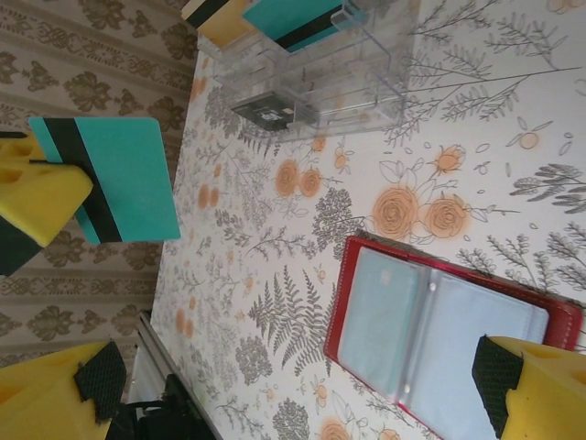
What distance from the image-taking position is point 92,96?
2.038ft

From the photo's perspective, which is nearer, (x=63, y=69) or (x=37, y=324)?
(x=63, y=69)

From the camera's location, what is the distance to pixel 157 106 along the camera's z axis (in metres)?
0.688

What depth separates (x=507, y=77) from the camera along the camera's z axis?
0.214m

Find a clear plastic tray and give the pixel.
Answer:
(320, 82)

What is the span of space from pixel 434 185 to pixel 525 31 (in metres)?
0.103

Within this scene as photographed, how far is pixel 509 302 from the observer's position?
19.0 cm

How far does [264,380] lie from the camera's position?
375mm

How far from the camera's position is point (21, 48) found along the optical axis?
1.819 ft

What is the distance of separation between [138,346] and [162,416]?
0.302 metres

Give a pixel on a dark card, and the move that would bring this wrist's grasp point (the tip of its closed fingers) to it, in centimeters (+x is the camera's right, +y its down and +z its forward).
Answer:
[270, 112], offset (-2.6, -14.3, 26.3)

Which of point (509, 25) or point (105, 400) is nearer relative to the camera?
point (105, 400)

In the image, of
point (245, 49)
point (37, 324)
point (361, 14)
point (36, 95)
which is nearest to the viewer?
point (361, 14)

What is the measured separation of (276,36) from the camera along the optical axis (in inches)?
11.76

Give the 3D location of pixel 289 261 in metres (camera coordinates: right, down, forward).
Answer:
(-0.006, 0.042, 0.363)

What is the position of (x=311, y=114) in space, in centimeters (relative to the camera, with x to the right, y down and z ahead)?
(1.6, -10.2, 34.7)

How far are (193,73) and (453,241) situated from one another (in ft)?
2.134

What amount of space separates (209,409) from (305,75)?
0.427 meters

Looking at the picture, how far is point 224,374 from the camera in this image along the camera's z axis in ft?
1.447
